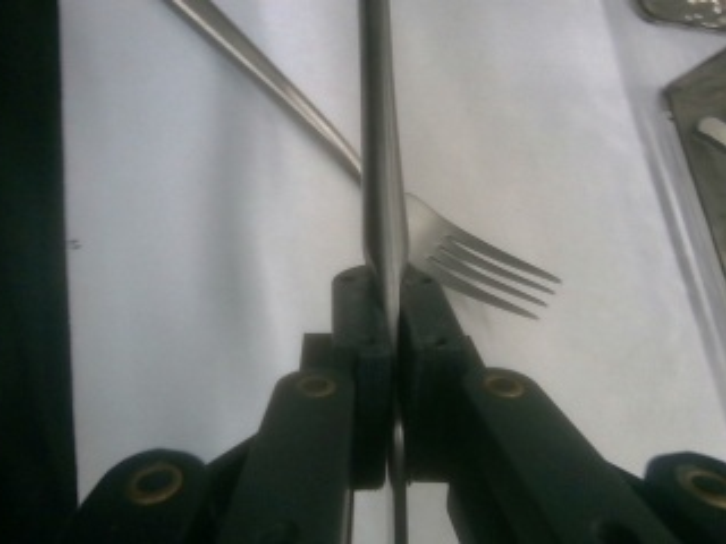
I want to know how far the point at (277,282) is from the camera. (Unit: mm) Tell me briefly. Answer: About 150 millimeters from the camera.
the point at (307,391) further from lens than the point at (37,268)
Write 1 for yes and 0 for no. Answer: 0
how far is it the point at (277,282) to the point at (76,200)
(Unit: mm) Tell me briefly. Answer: Straight line: 61 millimeters.
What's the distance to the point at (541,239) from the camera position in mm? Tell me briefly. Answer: Maybe 196 millimeters.
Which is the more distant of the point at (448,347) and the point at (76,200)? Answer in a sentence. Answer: The point at (76,200) is farther.
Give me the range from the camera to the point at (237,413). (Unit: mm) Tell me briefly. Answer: 136 millimeters from the camera.
